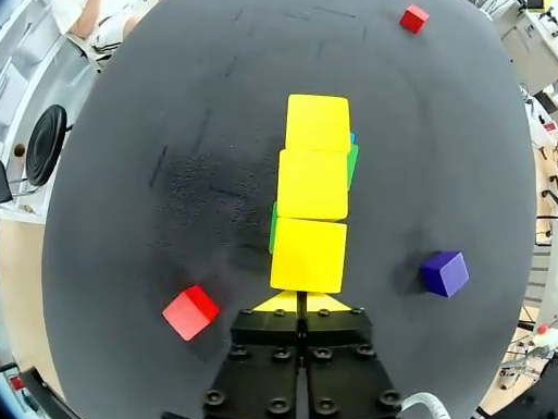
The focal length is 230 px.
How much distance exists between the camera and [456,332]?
0.168 metres

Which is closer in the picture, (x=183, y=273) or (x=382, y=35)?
(x=183, y=273)

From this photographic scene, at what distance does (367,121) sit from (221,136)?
0.451 ft

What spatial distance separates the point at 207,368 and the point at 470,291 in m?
0.283

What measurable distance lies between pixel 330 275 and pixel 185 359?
0.602ft

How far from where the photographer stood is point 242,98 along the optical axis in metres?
0.200

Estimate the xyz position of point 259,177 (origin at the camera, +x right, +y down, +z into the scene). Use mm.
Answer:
(-17, -26, 191)

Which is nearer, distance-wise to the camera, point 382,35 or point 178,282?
point 178,282

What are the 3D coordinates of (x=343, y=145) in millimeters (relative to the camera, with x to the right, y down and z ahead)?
(29, -29, 97)

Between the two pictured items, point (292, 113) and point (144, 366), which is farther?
point (144, 366)

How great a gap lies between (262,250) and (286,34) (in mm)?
239

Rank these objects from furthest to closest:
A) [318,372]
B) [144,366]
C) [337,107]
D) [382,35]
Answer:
[382,35] > [144,366] > [337,107] > [318,372]

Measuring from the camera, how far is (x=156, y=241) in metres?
0.187

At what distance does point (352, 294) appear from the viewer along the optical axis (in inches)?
7.02

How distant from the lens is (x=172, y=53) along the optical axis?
0.211 meters

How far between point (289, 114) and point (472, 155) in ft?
0.777

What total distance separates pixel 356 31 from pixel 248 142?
0.668ft

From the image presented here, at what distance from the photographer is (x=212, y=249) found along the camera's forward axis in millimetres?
185

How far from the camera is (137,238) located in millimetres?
187

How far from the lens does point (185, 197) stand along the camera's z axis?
191 mm

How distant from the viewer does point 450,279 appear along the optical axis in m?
0.147

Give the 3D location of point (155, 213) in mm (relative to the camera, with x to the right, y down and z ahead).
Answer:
(-115, 5, 190)

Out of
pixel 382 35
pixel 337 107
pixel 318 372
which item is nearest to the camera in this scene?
pixel 318 372
